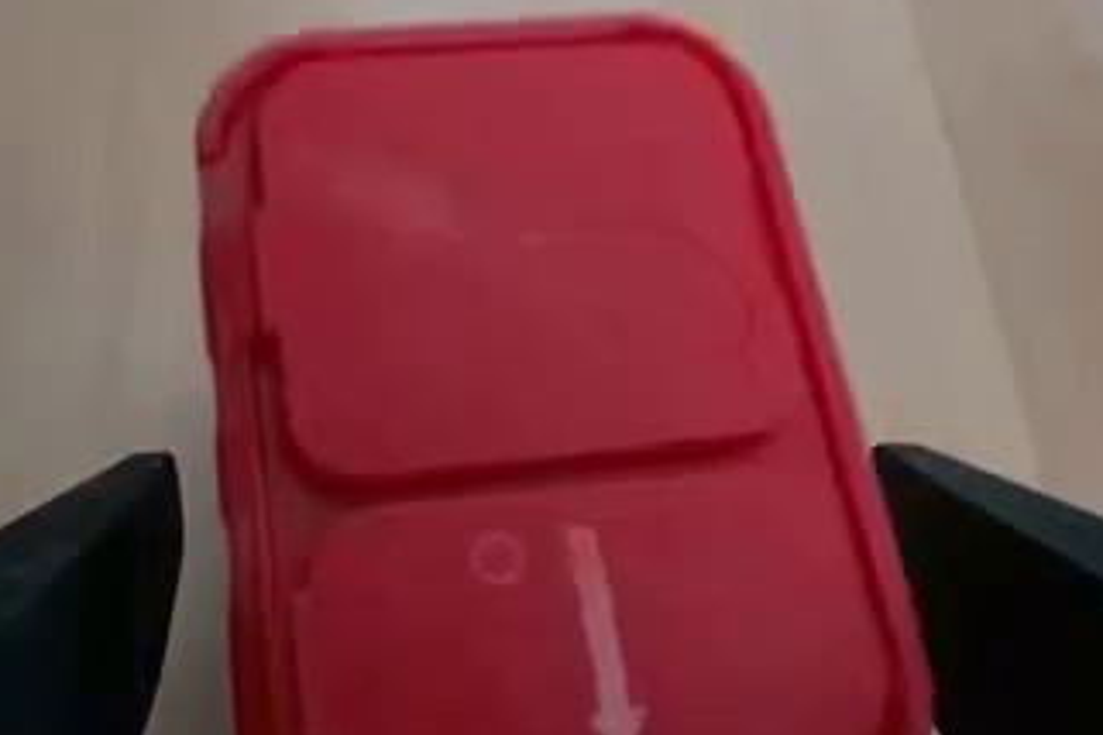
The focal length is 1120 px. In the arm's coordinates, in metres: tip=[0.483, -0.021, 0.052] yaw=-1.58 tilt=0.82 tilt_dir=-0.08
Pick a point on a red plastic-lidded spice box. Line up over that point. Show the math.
Red plastic-lidded spice box: pixel (551, 424)
Spot straight below the gripper: (514, 520)
Error right in the picture ~ -0.003 m
Error up in the picture ~ -0.003 m
Picture right, in the arm's axes = (cos(yaw), sin(yaw)) = (cos(-1.58), sin(-1.58)) = (-0.009, -1.000)
Picture up, in the arm's axes = (-sin(yaw), cos(yaw)) = (1.000, -0.009)
Move = error right * picture right + error up * picture up = -0.003 * (-0.009, -1.000) + (-0.003) * (1.000, -0.009) = (-0.003, 0.003) m
New position = tip + move = (0.483, -0.021) + (-0.003, 0.003) = (0.480, -0.018) m
Length of the move = sqrt((-0.003)**2 + 0.003**2) = 0.004 m
Already lined up (within 0.02 m)? 0.004 < 0.02, so yes
